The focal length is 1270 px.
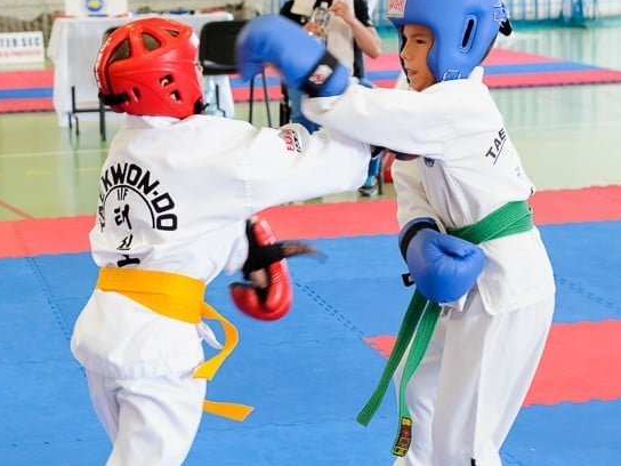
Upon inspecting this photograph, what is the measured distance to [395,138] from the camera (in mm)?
2900

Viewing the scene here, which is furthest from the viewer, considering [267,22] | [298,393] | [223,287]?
[223,287]

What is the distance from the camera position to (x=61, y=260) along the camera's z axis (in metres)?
7.00

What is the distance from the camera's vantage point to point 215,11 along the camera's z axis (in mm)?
12866

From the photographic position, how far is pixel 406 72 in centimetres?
329

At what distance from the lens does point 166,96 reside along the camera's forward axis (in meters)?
2.89

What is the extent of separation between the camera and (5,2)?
19.2 metres

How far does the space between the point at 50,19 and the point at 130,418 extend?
16802mm

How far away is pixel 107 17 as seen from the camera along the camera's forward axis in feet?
40.2

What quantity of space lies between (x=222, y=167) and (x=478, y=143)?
673 millimetres

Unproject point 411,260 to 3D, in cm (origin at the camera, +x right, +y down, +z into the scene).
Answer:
(25, 7, 322)

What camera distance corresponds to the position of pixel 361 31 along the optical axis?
8286mm

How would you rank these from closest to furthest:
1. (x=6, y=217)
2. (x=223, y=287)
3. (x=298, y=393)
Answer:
(x=298, y=393), (x=223, y=287), (x=6, y=217)

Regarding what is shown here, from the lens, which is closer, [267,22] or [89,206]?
[267,22]

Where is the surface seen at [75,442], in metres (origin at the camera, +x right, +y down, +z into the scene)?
(-0.84, 0.75, 4.48)

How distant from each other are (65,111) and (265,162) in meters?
9.24

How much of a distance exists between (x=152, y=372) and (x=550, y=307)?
1074 mm

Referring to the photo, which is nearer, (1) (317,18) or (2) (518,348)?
(2) (518,348)

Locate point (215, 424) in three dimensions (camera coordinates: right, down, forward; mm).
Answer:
(-351, 705, 4655)

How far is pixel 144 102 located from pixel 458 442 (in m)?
1.18

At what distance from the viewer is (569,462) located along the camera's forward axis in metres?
4.23

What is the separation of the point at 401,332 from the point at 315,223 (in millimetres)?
4281

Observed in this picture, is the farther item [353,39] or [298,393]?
[353,39]
